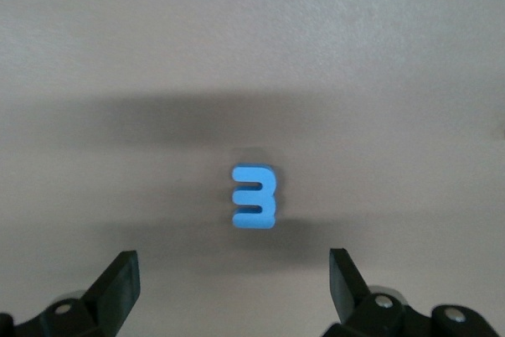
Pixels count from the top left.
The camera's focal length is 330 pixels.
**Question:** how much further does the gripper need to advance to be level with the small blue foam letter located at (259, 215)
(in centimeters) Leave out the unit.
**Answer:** 2.1

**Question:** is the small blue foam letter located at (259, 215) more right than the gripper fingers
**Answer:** yes

